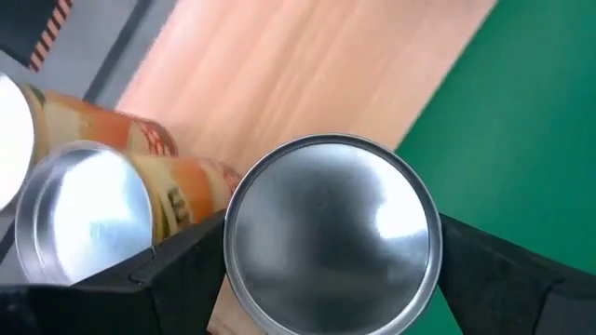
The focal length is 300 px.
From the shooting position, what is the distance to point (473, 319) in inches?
3.10

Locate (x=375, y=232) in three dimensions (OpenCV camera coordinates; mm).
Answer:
(23, 19, 92)

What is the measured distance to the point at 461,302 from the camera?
8.4cm

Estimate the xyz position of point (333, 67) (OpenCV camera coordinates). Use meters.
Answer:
(0.022, -0.067, 0.197)

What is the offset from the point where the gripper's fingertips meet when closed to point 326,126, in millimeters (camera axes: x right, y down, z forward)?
(6, -48, 86)

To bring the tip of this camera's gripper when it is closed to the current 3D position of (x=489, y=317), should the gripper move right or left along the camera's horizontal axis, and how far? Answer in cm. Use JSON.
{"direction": "right", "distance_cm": 3.6}

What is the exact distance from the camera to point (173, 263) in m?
0.07

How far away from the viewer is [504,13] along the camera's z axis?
27.9 cm

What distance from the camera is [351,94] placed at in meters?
0.19

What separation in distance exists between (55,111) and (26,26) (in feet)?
6.64

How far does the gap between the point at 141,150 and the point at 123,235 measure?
0.09 meters

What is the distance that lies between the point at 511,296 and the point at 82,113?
195 millimetres

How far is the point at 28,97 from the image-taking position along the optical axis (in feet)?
0.44

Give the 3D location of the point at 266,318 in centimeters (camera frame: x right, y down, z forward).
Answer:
(-1.0, 4.4, 8.9)

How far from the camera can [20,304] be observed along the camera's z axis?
0.115ft

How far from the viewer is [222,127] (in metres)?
0.21

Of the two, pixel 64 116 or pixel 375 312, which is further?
pixel 64 116

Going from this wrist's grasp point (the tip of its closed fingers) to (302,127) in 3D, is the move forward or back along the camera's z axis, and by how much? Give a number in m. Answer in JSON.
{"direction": "forward", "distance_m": 0.090}

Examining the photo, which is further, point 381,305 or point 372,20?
point 372,20

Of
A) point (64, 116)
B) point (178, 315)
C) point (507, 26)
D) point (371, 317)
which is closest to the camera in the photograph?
point (178, 315)

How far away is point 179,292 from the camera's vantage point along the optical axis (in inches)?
2.70

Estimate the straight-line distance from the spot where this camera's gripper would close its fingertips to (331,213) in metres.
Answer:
0.02

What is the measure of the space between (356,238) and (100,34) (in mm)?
1785

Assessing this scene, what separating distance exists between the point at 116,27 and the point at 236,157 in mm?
1598

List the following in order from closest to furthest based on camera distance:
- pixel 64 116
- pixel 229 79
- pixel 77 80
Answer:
1. pixel 64 116
2. pixel 229 79
3. pixel 77 80

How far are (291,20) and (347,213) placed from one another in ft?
0.53
